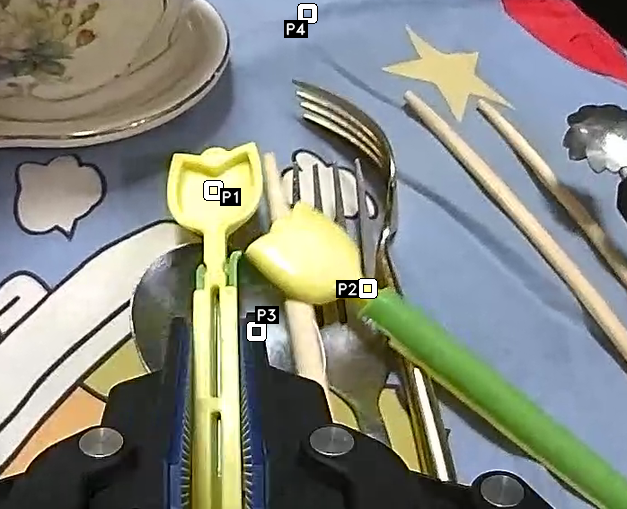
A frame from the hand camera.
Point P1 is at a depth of 14.5 cm.
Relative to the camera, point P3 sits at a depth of 11.4 cm.
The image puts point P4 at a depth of 21.7 cm.
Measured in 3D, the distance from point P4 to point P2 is 13.6 cm.
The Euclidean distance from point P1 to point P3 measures 4.8 cm.
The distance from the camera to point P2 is 13.7 cm.
